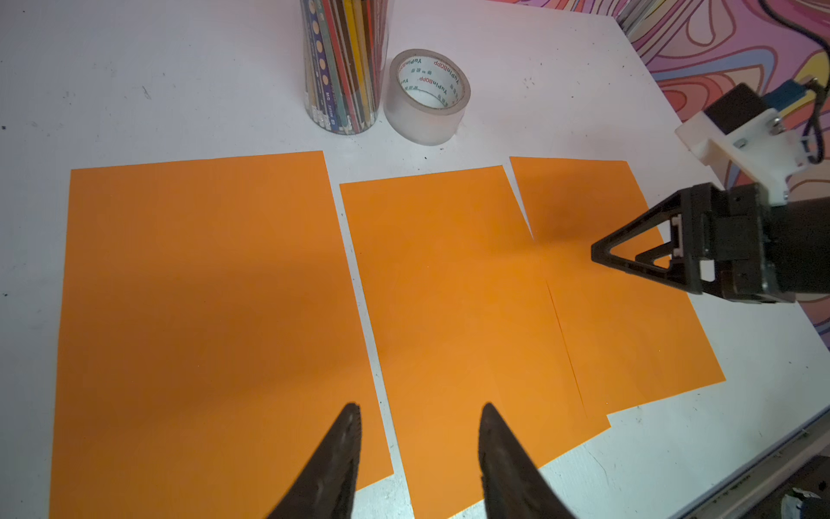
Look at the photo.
To aim directly at the tape roll at x=436, y=74, the end effector must shift, in its own camera frame, up.
The Euclidean distance from the gripper fingertips to the paper at x=641, y=352 is 34.7 cm.
I need to move sideways to line up with the orange sheet at x=468, y=337, and the move is 5.1 cm right.
Along the gripper's pointing direction, the orange sheet at x=468, y=337 lies ahead of the fingertips by 15.6 cm.
Relative to the jaws, the side-to-side position of the tape roll at x=436, y=74 is 2.6 cm right.
